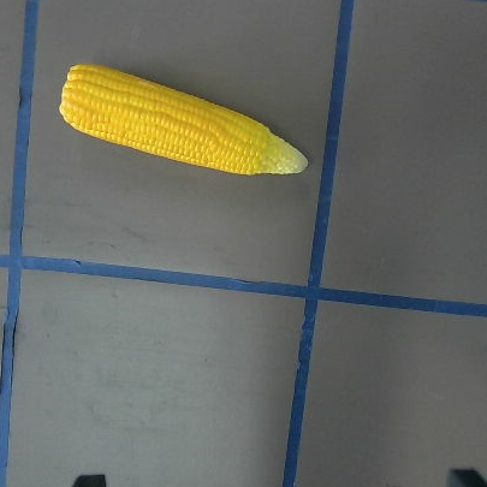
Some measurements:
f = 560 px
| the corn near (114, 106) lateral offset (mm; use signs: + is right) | -92 |
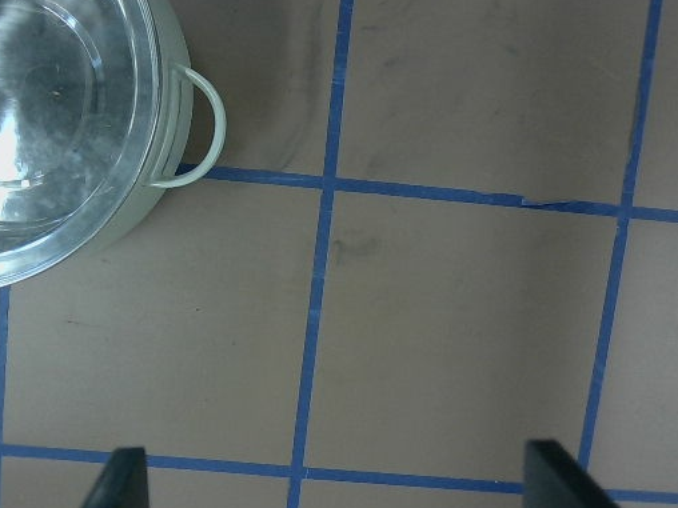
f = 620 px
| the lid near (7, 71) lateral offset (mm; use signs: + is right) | -164 |
